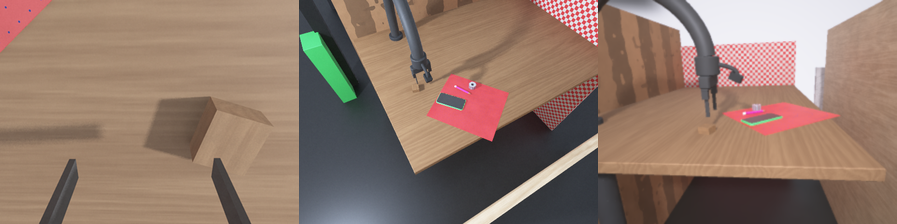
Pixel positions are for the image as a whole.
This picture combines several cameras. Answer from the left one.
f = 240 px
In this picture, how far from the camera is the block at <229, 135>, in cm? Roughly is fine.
approximately 15cm
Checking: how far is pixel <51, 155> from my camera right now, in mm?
approximately 186mm
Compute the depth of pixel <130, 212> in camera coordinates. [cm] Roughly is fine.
approximately 21cm
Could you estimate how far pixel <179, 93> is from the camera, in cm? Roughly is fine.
approximately 16cm
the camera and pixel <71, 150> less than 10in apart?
yep
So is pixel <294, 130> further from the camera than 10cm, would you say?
yep
